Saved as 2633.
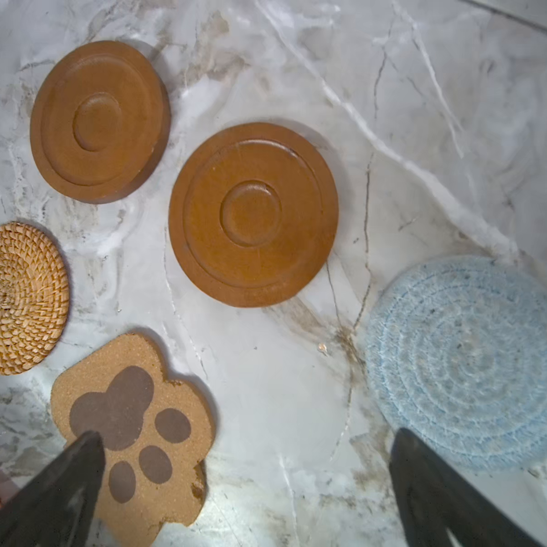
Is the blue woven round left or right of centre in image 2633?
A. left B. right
B.
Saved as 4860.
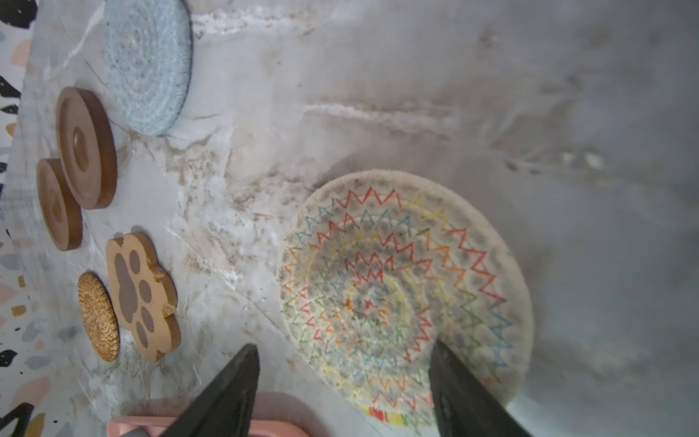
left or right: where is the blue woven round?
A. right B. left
B.
